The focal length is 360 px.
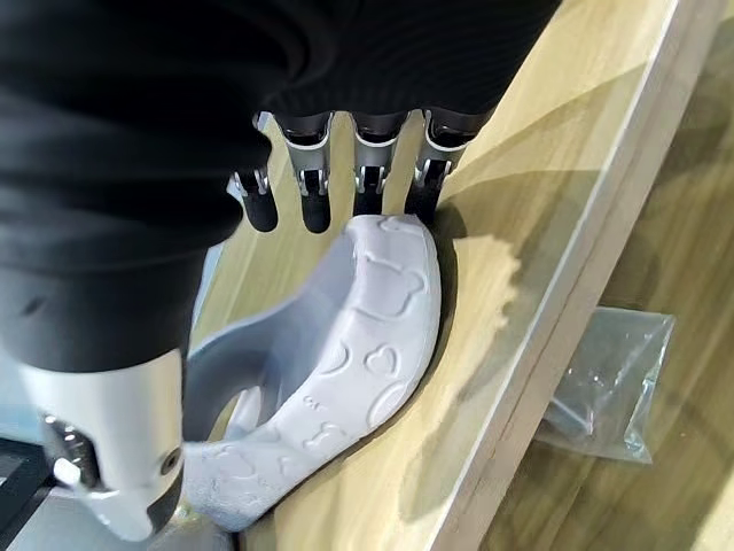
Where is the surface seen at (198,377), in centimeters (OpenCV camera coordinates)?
(-9.3, 5.2, 22.4)

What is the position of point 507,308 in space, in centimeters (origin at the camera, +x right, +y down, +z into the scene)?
(4.4, 0.4, 10.2)

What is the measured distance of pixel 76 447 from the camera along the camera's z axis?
0.063 m

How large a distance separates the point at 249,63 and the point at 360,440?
12.5cm

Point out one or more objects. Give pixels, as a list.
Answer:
- slipper (343,366)

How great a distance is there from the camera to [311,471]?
0.151 m

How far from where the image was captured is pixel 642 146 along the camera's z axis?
91mm

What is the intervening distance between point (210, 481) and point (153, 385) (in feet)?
0.378

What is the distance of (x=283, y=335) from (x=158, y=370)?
140 millimetres

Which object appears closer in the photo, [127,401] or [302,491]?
[127,401]

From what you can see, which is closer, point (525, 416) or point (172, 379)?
point (172, 379)

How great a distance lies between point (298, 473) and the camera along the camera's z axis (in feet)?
0.490

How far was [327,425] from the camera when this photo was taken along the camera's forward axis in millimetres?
128

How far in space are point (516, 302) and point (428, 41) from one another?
6.7 cm

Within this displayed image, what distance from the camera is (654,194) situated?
119 millimetres

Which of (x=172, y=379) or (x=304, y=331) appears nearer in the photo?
(x=172, y=379)

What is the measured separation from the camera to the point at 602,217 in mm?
91

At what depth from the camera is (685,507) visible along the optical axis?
0.101m
